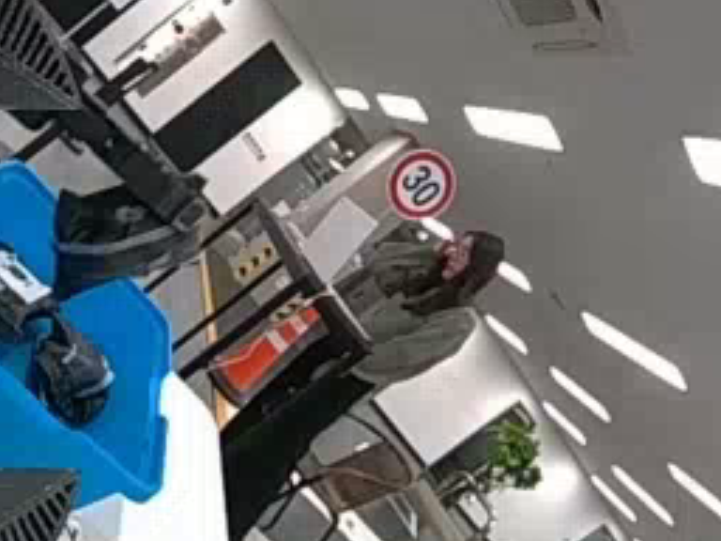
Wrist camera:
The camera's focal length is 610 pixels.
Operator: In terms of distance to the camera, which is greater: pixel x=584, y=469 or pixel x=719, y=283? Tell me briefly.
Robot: Looks like pixel x=584, y=469.
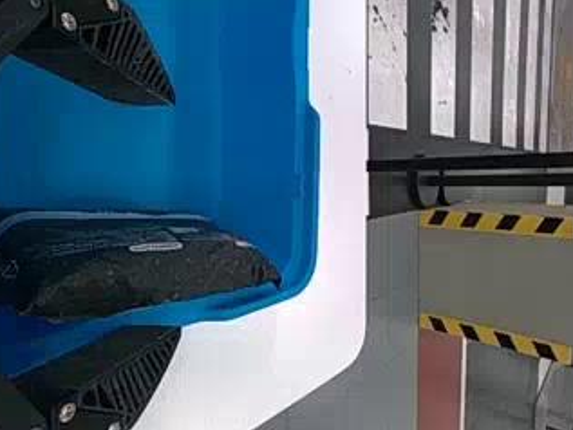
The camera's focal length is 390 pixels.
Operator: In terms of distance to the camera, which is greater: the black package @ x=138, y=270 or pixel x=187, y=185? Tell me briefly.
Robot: Looks like pixel x=187, y=185.
